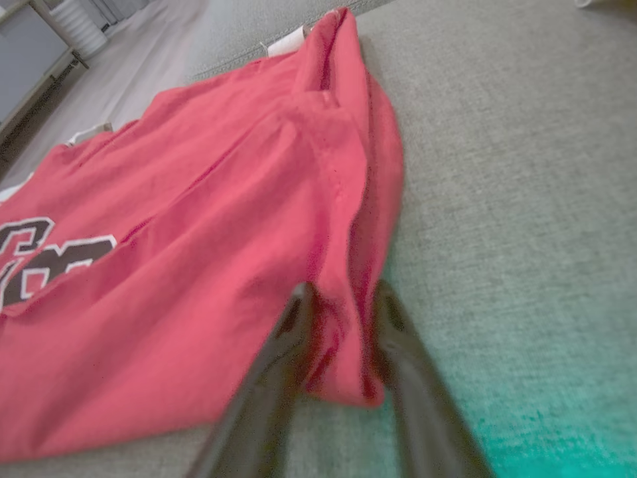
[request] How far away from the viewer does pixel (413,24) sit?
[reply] The depth is 19.5 cm.
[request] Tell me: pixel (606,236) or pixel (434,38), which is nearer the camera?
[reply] Closer: pixel (606,236)
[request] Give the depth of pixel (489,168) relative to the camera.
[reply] Estimated at 10.8 cm.
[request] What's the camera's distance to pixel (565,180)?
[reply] About 9.5 cm from the camera.
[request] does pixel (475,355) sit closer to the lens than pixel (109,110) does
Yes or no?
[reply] yes
